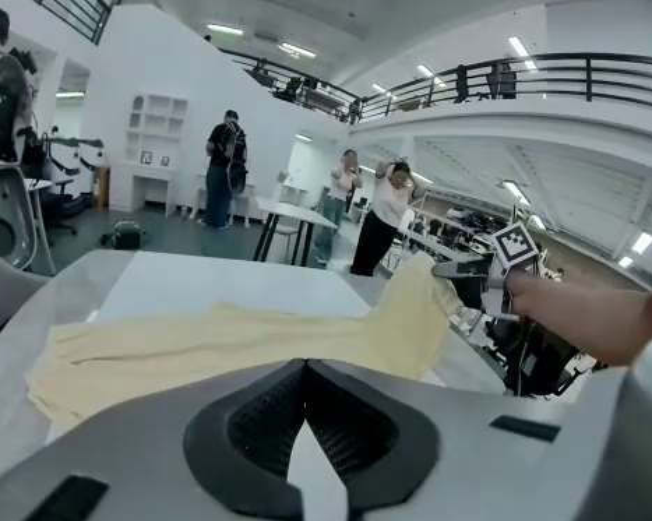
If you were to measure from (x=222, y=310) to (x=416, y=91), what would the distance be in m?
5.409

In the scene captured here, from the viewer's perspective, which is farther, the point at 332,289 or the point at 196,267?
the point at 332,289

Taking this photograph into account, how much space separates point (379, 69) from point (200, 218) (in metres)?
6.950

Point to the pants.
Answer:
(205, 340)

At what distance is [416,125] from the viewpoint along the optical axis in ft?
10.677

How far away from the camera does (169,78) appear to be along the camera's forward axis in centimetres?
219.8

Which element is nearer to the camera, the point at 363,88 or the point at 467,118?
the point at 467,118

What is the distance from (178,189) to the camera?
300.1cm

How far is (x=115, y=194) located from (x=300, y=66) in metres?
7.660

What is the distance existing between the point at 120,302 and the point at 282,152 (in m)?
3.891

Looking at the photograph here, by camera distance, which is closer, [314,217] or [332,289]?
[332,289]

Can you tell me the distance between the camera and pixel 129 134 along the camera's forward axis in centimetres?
226.1

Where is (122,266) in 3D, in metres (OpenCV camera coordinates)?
(-0.551, 0.019, 0.426)

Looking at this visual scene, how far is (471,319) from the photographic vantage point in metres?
2.859

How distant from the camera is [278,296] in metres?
0.572

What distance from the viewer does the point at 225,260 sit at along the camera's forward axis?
65.8 centimetres

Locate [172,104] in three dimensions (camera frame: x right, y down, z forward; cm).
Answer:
(-239.4, -252.5, 237.1)

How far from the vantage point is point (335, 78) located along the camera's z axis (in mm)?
6538
